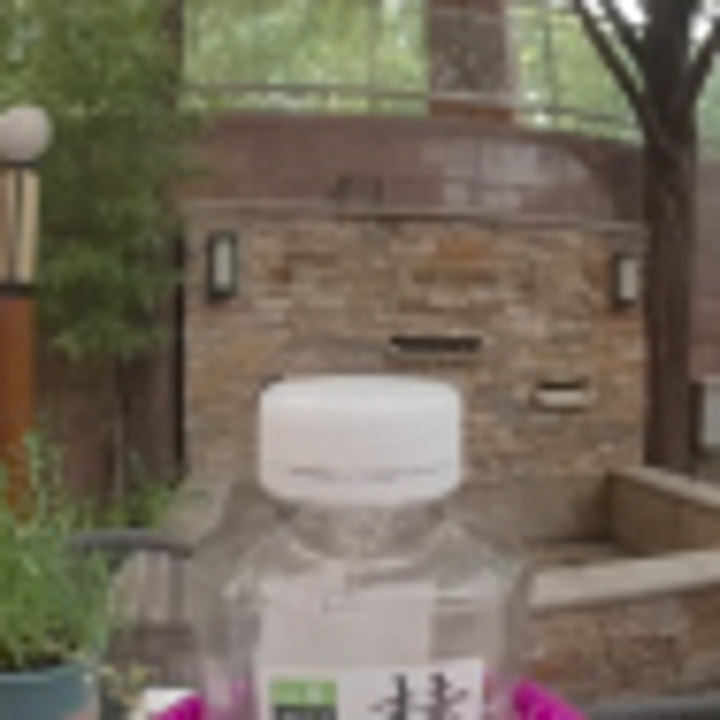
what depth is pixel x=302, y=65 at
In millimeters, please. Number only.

3234

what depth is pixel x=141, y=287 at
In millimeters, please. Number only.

2818

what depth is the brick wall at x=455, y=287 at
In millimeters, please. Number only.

3400

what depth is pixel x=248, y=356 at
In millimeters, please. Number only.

3282

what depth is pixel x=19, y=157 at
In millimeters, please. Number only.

2337

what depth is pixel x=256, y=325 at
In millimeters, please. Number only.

3292

